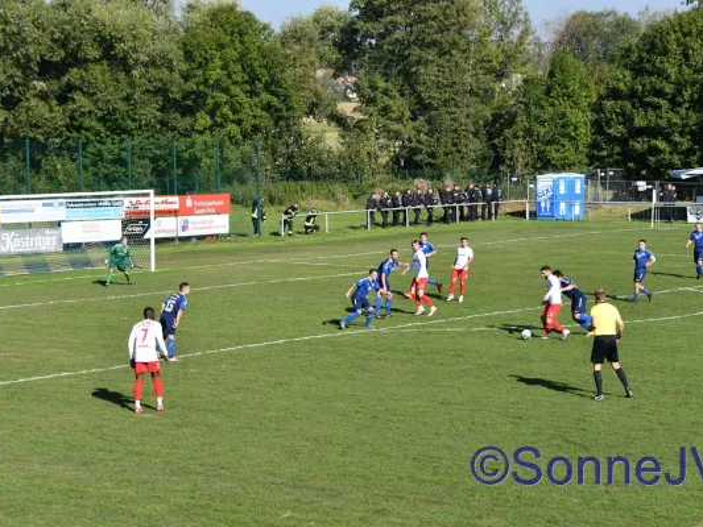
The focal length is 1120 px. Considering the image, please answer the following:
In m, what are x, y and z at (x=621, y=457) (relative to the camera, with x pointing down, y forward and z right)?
(2.88, 16.49, 4.00)

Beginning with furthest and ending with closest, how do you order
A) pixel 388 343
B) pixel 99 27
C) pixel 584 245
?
pixel 99 27 > pixel 584 245 > pixel 388 343

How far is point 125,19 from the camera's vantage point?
7173cm

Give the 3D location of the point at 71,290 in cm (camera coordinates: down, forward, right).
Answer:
(90, 3736, -933)

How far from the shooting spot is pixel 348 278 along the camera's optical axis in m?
39.2

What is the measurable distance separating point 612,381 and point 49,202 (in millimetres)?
26589

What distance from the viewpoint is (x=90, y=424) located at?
19.1 meters

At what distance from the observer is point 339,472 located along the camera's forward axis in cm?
1602

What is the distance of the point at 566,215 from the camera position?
68.1 metres

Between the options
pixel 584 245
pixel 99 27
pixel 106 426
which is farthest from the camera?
pixel 99 27

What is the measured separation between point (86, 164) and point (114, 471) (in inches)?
1502

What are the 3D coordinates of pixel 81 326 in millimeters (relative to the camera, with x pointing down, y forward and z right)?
(1666, 29786, -7191)

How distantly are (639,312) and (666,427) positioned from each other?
13159 millimetres

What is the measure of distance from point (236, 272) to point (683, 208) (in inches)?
1351

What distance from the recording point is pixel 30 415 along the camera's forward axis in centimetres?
1975

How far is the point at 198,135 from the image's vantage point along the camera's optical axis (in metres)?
79.4

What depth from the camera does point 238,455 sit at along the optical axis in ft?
55.7

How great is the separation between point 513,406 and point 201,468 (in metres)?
6.21

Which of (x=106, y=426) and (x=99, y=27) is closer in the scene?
(x=106, y=426)

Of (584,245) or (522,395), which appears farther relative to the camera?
(584,245)

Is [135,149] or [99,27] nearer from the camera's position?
[135,149]

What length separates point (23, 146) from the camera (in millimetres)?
51203

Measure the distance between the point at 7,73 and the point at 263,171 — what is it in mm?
16798
